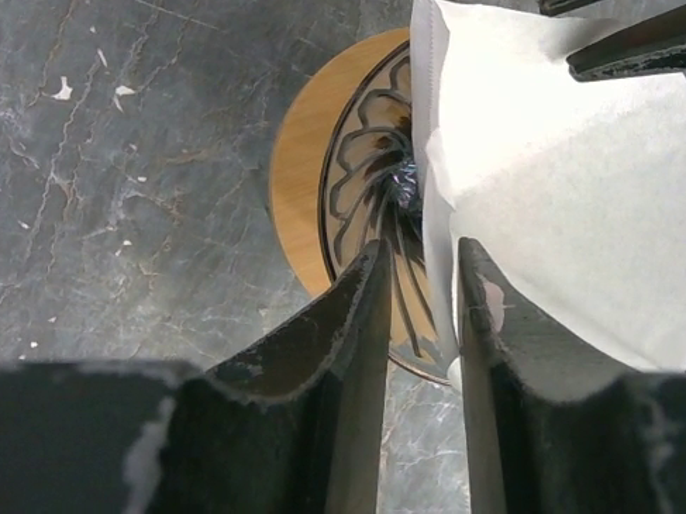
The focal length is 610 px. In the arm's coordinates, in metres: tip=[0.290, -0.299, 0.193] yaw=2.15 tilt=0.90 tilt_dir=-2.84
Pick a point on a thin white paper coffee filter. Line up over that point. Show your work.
Thin white paper coffee filter: pixel (571, 165)
Going straight down, the gripper lands at: (309, 204)
Gap right in the image ≈ 0.038 m
Gap up in the image ≈ 0.022 m
Image right, in the arm's axes = (cos(yaw), sin(yaw)) = (cos(2.15), sin(2.15)) = (-0.547, 0.837)
Image up, in the arm's axes = (-sin(yaw), cos(yaw)) = (-0.837, -0.547)
Move = gap right × image right + gap up × image up = 0.038 × (-0.547, 0.837) + 0.022 × (-0.837, -0.547) = (-0.039, 0.020) m
New position = tip + move = (0.290, -0.299) + (-0.039, 0.020) = (0.251, -0.279) m
Distance to move = √((-0.039)² + 0.020²) = 0.044 m
Lined up before moving (within 0.02 m)? 0.044 ≥ 0.02, so no
